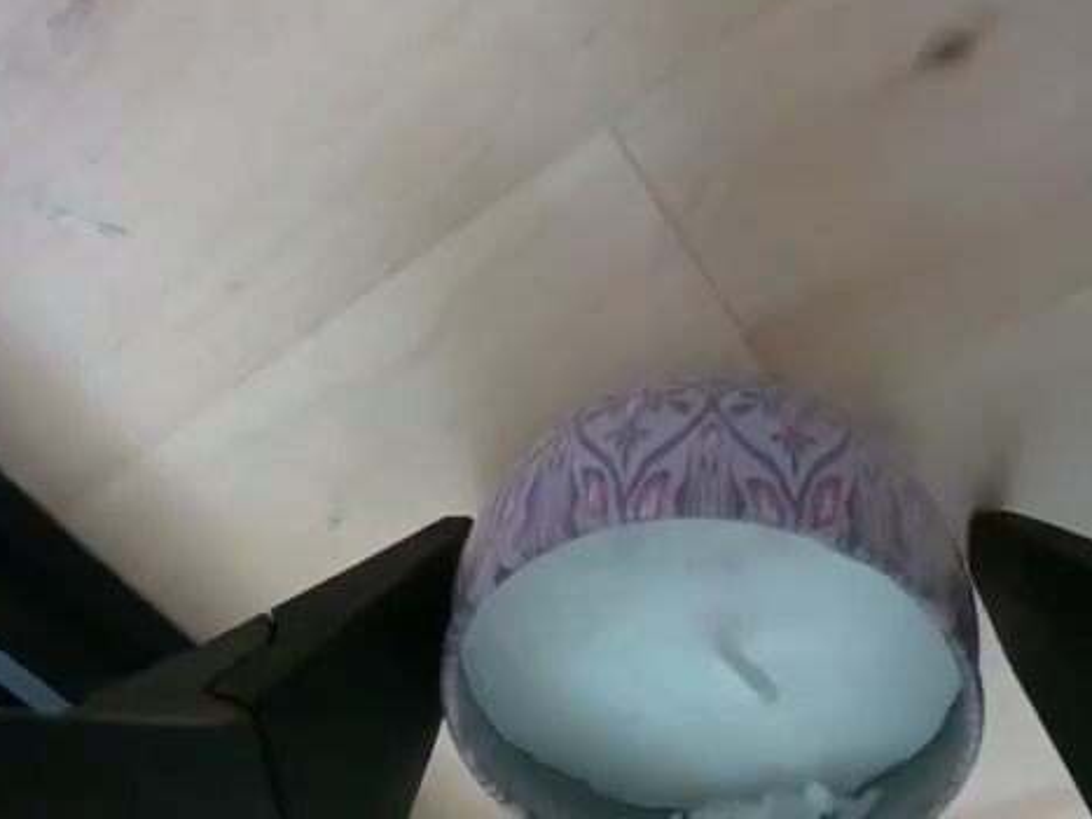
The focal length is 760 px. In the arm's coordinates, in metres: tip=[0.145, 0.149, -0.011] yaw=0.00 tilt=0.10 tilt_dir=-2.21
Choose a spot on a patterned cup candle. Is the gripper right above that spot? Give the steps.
Patterned cup candle: at (716, 609)
Going straight down, the gripper lands at: (721, 538)
Error right in the picture ≈ -0.001 m
Error up in the picture ≈ 0.006 m (measured parallel to the ground, though from here the point appears below the landing spot)
Picture right, in the arm's axes = (cos(yaw), sin(yaw)) = (cos(0.00), sin(0.00)) = (1.000, 0.000)
Picture up, in the arm's axes = (-sin(yaw), cos(yaw)) = (0.000, 1.000)
Move = error right × picture right + error up × picture up = -0.001 × (1.000, 0.000) + 0.006 × (0.000, 1.000) = (-0.001, 0.006) m
Goal = tip + move = (0.145, 0.149) + (-0.001, 0.006) = (0.144, 0.155) m
Distance to move = √((-0.001)² + 0.006²) = 0.006 m
Lined up (within 0.02 m)? 0.006 < 0.02, so yes
